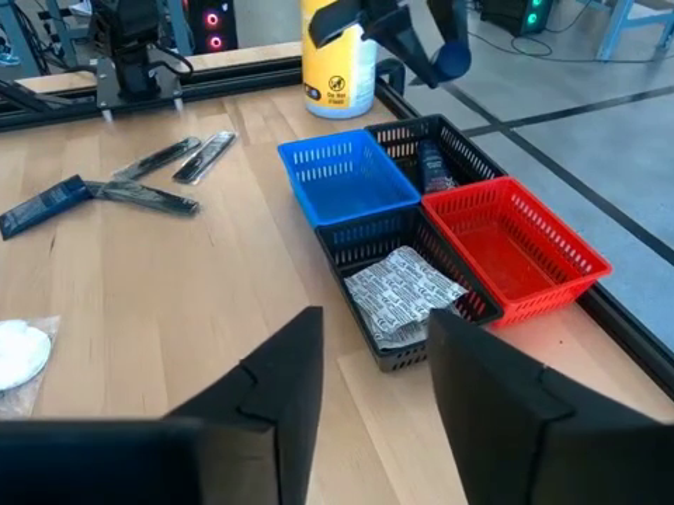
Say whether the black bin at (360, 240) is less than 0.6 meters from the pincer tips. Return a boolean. True
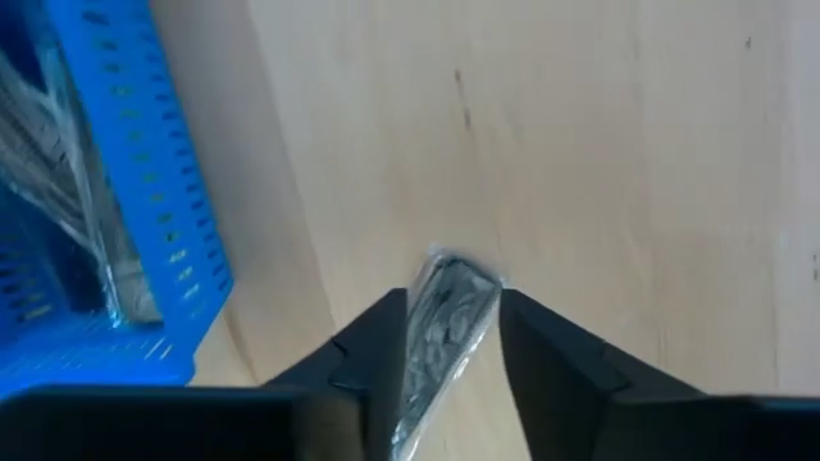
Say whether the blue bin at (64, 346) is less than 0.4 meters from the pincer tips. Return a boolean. True
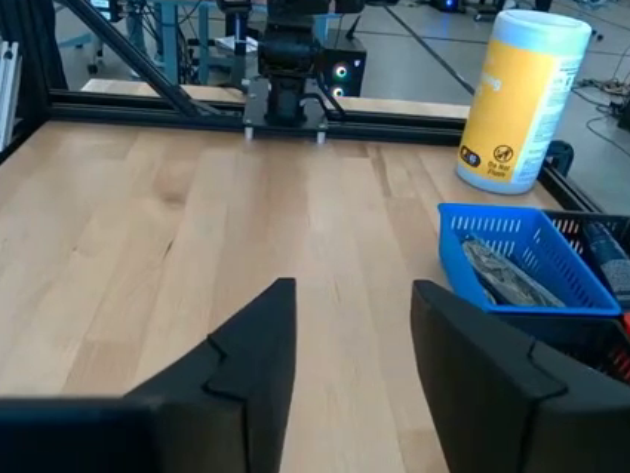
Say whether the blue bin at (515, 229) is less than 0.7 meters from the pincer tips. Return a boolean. True
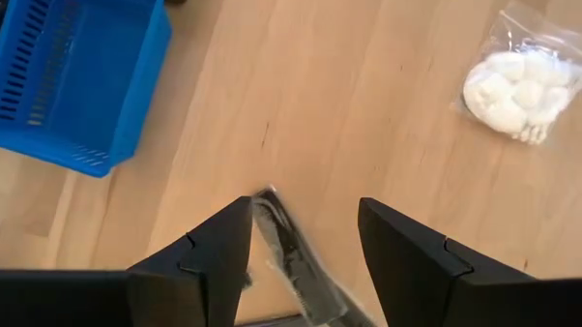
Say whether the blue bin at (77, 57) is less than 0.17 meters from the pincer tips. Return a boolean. False
